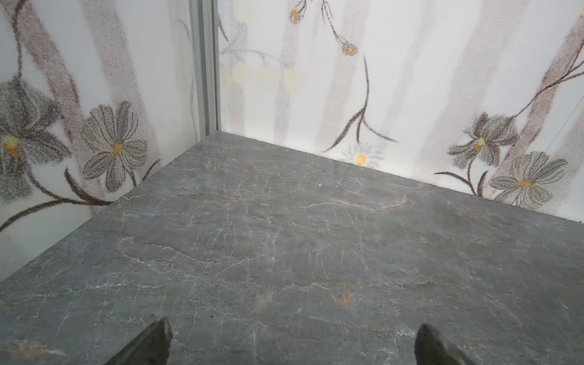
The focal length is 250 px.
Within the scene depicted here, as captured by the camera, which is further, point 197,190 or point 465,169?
point 465,169

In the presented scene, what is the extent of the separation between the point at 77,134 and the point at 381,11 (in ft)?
1.43

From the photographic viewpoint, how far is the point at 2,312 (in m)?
0.18

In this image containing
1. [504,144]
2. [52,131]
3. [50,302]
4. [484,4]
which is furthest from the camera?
[504,144]

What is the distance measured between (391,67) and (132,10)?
377mm

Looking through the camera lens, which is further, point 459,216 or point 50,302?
point 459,216

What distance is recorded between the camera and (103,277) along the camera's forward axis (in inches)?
8.45

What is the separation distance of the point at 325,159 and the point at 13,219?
40.3 cm

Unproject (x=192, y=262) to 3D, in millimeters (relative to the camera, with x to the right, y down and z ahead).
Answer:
(-98, 74, 240)

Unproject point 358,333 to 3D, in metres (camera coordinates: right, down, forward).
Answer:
(0.057, 0.120, 0.204)

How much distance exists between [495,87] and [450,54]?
0.09 meters

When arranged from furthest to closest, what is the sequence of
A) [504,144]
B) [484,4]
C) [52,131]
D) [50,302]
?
[504,144], [484,4], [52,131], [50,302]

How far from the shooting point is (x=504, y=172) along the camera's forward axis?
17.29 inches

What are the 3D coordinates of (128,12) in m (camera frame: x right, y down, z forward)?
(-0.201, -0.194, 0.310)

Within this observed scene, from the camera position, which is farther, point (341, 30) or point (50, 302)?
point (341, 30)

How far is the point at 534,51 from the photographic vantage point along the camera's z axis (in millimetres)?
365

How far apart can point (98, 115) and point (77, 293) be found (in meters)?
0.20

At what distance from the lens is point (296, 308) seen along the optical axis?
21.6 cm

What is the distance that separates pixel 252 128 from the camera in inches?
20.28

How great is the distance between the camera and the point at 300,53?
43.5 centimetres

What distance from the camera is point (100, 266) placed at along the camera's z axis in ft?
0.73

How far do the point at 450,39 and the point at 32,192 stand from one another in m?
0.56

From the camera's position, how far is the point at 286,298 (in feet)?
0.73
